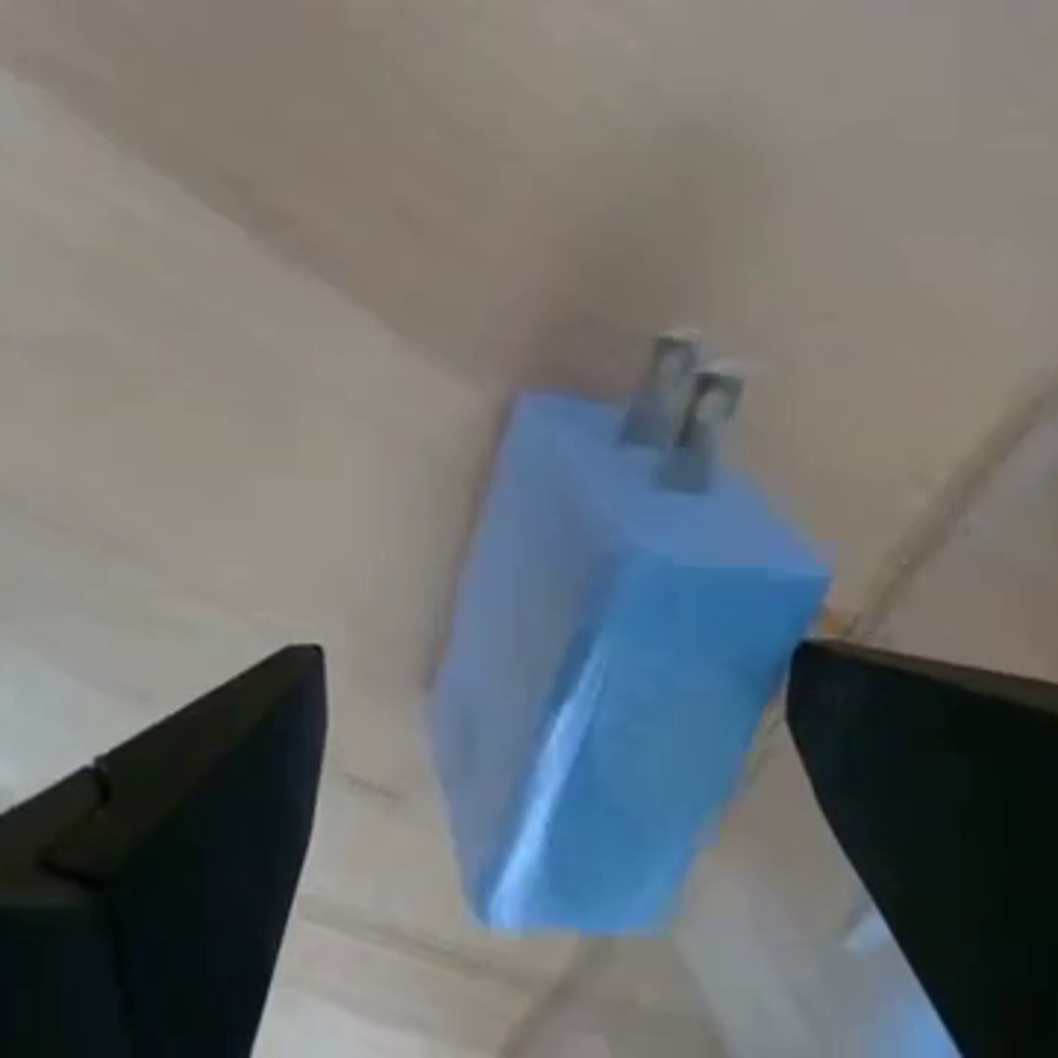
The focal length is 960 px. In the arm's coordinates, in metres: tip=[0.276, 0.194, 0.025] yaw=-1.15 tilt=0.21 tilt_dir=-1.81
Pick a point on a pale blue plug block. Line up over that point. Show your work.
Pale blue plug block: at (618, 692)
Where the gripper would land: (574, 688)
Error right in the image ≈ 0.003 m
Error up in the image ≈ 0.005 m
Image right, in the arm's axes = (cos(yaw), sin(yaw)) = (cos(-1.15), sin(-1.15)) = (0.408, -0.913)
Image up, in the arm's axes = (-sin(yaw), cos(yaw)) = (0.913, 0.408)
Move = error right × image right + error up × image up = 0.003 × (0.408, -0.913) + 0.005 × (0.913, 0.408) = (0.006, -0.001) m
Target = tip + move = (0.276, 0.194) + (0.006, -0.001) = (0.282, 0.193) m
Length of the move = √(0.006² + (-0.001)²) = 0.006 m
Already lined up (within 0.02 m)? 0.006 < 0.02, so yes
